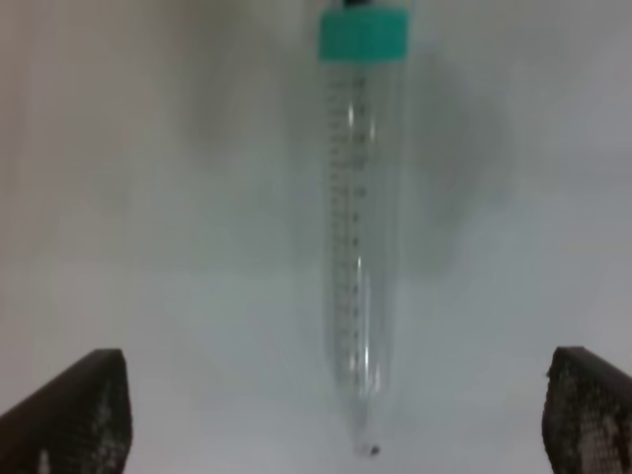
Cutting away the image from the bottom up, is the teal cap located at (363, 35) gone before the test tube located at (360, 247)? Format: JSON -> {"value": "no"}
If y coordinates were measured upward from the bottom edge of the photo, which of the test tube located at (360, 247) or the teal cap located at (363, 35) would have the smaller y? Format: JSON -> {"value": "the test tube"}
